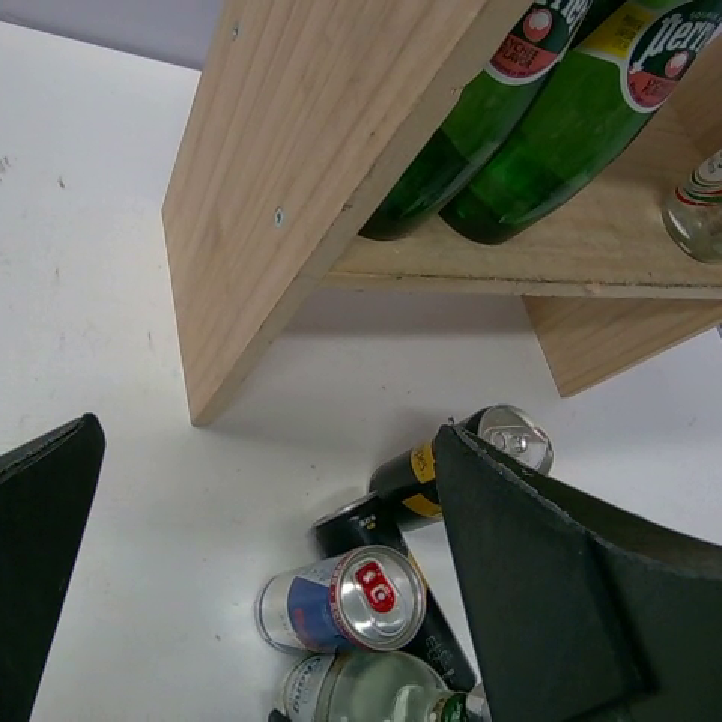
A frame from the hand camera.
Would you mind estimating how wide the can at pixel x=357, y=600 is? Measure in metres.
0.051 m

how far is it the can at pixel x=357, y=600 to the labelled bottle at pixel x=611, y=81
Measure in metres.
0.261 m

